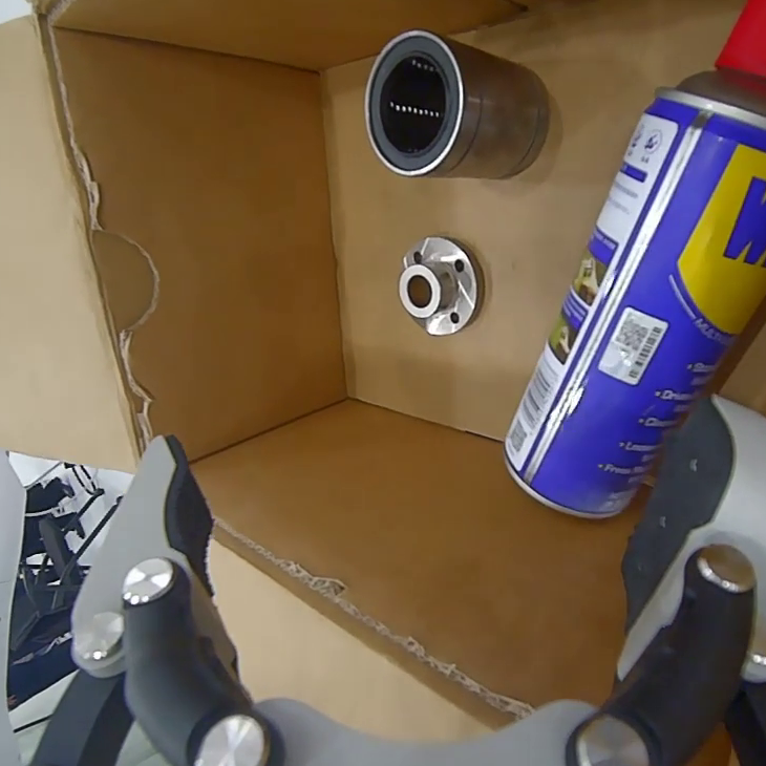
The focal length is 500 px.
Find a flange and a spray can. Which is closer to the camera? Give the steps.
Flange: pixel (439, 286), depth ≈ 23.5 cm
Spray can: pixel (695, 266), depth ≈ 13.4 cm
Compare the depths: 13.4 < 23.5
Closer to the camera: spray can
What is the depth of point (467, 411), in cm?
26.9
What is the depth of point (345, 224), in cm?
27.9
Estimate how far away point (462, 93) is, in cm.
16.7
